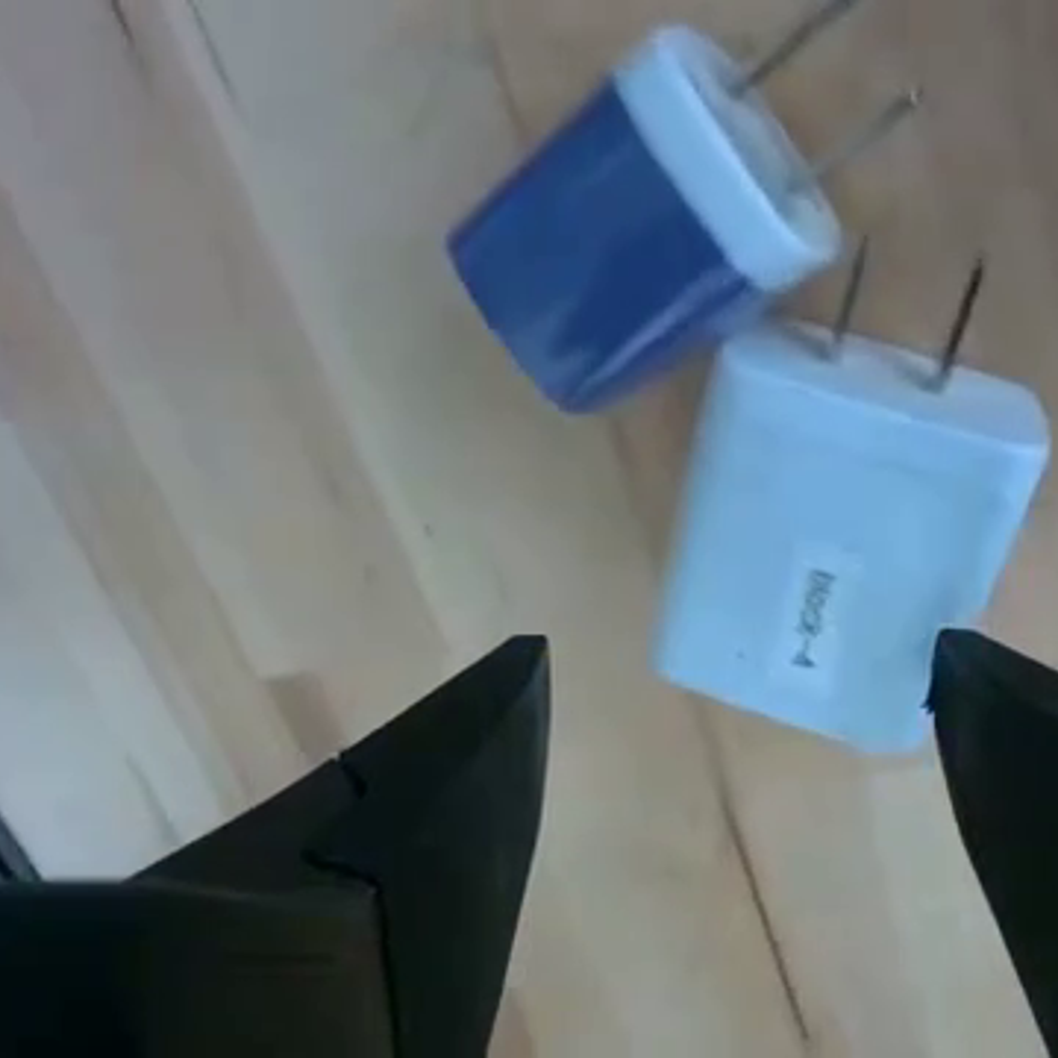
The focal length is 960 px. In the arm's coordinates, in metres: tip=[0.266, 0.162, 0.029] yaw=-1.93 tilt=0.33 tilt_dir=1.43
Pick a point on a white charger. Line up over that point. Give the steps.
White charger: pixel (868, 459)
Spot straight below the gripper: (787, 644)
Gap right in the image ≈ 0.008 m
Gap up in the image ≈ 0.025 m
Image right, in the arm's axes = (cos(yaw), sin(yaw)) = (cos(-1.93), sin(-1.93)) = (-0.352, -0.936)
Image up, in the arm's axes = (-sin(yaw), cos(yaw)) = (0.936, -0.352)
Move = gap right × image right + gap up × image up = 0.008 × (-0.352, -0.936) + 0.025 × (0.936, -0.352) = (0.021, -0.016) m
Target = tip + move = (0.266, 0.162) + (0.021, -0.016) = (0.287, 0.146) m
Distance to move = √(0.021² + (-0.016)²) = 0.026 m
Lined up already (within 0.02 m)? 0.026 ≥ 0.02, so no
